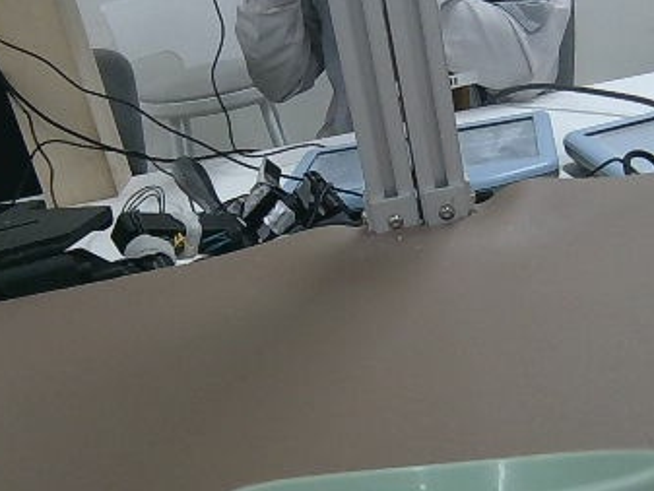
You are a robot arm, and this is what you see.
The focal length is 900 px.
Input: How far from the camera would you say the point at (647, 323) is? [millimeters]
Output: about 405 millimeters
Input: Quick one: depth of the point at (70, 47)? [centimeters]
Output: about 116.6 centimeters
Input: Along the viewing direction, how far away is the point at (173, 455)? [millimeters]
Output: about 390 millimeters
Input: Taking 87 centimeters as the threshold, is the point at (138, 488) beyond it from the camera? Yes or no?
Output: no
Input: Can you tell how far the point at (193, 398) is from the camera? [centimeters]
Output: about 43.3 centimeters
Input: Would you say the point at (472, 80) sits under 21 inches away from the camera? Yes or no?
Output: no
